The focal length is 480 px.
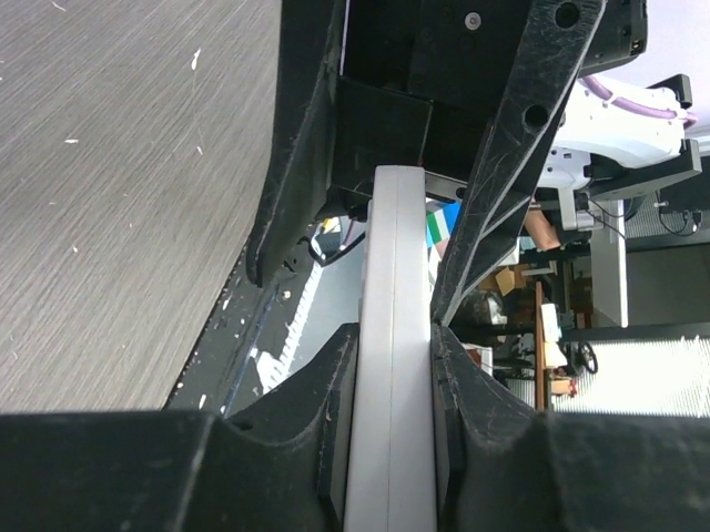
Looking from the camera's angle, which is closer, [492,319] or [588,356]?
[492,319]

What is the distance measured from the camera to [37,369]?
317mm

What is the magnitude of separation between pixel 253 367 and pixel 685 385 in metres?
3.978

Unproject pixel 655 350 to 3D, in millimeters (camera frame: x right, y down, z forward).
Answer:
(2407, 682, 3614)

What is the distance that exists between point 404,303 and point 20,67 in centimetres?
33.4

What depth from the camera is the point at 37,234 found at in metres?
0.327

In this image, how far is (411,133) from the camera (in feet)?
0.642

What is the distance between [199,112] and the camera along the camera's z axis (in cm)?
47.0

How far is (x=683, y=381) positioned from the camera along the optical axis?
11.167 feet

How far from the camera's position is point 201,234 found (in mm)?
454

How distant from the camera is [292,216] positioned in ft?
0.577

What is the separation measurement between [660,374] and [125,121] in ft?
13.525

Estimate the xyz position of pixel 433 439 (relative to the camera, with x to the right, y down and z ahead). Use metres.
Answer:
(0.017, 0.037, 0.101)

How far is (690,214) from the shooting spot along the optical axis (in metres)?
0.961

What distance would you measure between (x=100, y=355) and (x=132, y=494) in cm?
36.2

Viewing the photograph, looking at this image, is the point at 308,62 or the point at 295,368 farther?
the point at 308,62

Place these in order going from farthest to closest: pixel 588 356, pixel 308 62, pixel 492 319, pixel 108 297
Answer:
1. pixel 588 356
2. pixel 492 319
3. pixel 108 297
4. pixel 308 62
